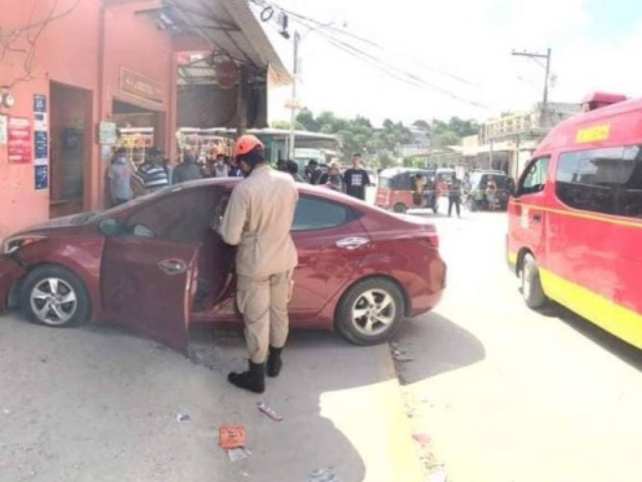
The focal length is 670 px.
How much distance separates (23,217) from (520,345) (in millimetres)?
6016

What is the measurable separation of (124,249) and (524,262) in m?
5.20

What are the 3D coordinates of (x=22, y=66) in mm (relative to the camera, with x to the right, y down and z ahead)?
(-3529, -2060, 7888)

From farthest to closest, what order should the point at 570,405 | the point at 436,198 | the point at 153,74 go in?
the point at 436,198, the point at 153,74, the point at 570,405

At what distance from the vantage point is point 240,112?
16984mm

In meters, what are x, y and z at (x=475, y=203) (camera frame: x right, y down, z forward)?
(6.70, -1.63, 29.14)

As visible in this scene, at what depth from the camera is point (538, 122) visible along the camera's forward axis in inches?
1563

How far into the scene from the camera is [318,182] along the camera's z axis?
16.7m

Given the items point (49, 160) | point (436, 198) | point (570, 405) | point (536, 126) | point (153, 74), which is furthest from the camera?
point (536, 126)

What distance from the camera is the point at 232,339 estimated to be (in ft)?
20.0

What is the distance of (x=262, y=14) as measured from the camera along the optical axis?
564 inches

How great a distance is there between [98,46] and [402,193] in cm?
1580

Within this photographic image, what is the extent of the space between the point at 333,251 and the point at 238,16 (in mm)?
5384

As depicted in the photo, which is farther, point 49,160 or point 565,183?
point 49,160

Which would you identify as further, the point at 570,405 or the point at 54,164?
the point at 54,164

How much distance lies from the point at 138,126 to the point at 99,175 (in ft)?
17.3

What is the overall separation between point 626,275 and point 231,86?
12478 millimetres

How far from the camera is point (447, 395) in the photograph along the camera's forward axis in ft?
16.6

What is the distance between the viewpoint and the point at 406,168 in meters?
25.9

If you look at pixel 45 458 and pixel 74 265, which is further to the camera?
pixel 74 265

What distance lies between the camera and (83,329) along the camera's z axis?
18.4ft

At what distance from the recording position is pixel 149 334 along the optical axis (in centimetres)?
503

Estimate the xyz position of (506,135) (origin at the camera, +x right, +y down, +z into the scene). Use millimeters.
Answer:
(9850, -5599, 35628)
